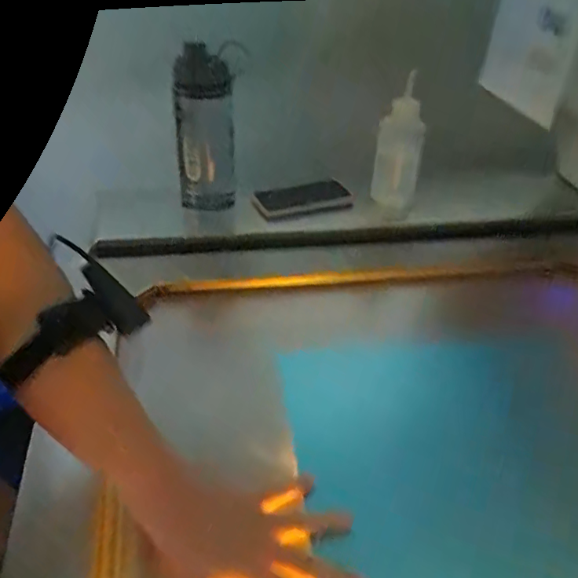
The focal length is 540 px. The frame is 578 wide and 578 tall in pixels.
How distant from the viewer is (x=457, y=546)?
73.2 cm

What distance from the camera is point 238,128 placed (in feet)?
2.63

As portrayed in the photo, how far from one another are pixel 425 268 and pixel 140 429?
0.45 metres

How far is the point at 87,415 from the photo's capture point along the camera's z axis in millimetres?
450

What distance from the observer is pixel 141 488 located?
44.4 cm

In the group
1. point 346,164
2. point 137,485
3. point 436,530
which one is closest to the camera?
point 137,485

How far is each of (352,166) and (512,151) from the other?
24.4 cm

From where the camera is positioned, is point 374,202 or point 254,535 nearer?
point 254,535

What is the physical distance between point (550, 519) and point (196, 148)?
68.9cm

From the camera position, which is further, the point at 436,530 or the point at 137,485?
the point at 436,530

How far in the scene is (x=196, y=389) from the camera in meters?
0.76

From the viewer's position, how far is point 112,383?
18.00 inches

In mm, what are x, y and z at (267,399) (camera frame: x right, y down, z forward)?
(-31, 156, 758)

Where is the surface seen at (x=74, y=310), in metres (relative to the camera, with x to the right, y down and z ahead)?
(-0.183, 0.018, 0.456)

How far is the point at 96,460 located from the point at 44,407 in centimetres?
6.2

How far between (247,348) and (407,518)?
331 millimetres

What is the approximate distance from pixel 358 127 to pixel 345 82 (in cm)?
6.9

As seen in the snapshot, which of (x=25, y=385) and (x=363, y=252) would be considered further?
(x=363, y=252)

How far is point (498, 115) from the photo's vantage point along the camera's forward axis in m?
0.72

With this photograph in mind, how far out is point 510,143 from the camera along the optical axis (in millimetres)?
796

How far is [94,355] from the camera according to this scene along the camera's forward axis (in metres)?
0.46

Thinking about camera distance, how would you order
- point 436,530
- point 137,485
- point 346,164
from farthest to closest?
point 346,164 > point 436,530 > point 137,485

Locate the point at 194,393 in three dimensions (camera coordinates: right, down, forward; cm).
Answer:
(-13.5, 14.9, 76.2)
